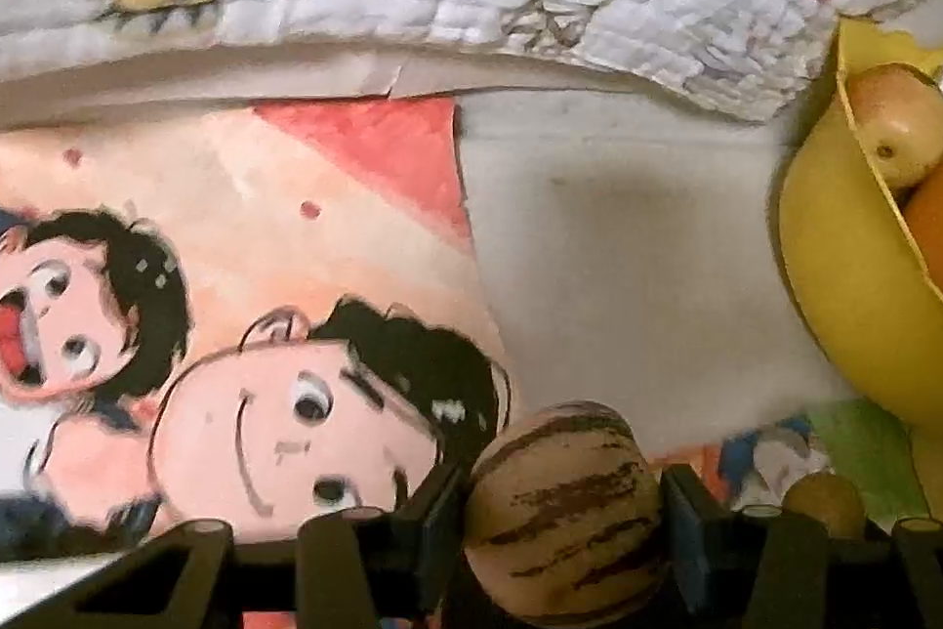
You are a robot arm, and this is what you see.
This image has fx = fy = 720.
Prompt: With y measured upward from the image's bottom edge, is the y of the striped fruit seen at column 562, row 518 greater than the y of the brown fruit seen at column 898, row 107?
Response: no

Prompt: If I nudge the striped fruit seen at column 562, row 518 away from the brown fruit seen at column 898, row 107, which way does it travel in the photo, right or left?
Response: left

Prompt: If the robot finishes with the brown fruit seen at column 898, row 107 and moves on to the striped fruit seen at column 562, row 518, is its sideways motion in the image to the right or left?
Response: left

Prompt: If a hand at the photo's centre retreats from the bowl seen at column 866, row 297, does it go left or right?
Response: left

